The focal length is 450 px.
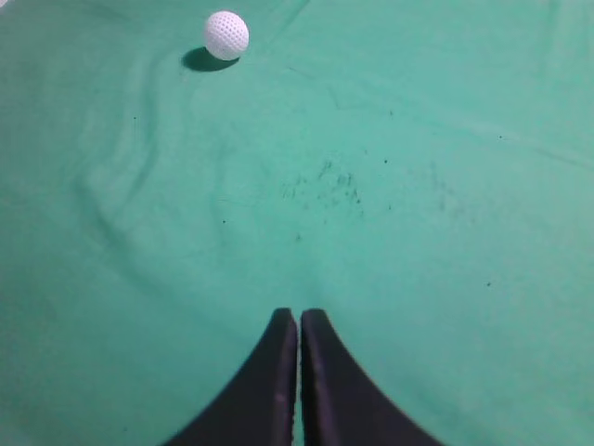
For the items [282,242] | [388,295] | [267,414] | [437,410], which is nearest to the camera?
[267,414]

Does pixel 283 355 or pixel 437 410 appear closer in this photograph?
pixel 283 355

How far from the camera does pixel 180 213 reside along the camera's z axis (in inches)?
12.59

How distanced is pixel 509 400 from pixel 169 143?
0.288m

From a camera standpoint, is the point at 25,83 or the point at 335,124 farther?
the point at 25,83

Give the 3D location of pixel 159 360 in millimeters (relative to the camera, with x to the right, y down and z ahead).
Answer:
(-78, 86, 257)

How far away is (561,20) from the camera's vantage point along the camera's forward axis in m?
0.450

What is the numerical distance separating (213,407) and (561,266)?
277 mm

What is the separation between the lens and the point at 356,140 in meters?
0.360

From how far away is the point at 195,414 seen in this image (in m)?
0.239

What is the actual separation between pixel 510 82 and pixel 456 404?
0.281m

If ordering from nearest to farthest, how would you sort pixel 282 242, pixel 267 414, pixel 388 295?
pixel 267 414 → pixel 388 295 → pixel 282 242

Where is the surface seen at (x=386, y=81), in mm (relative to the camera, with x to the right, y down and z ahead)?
(77, -111, 404)

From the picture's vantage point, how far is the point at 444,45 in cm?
43.2

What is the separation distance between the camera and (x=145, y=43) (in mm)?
450

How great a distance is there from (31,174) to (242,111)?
6.63 inches

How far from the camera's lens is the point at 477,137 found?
1.171 ft

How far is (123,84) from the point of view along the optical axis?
41.1 cm

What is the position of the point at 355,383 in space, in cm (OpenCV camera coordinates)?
(1.0, 3.1, 8.1)

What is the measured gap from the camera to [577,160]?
339 millimetres

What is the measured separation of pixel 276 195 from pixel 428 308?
129mm

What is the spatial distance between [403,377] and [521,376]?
63 mm

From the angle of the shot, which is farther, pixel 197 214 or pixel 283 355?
pixel 197 214
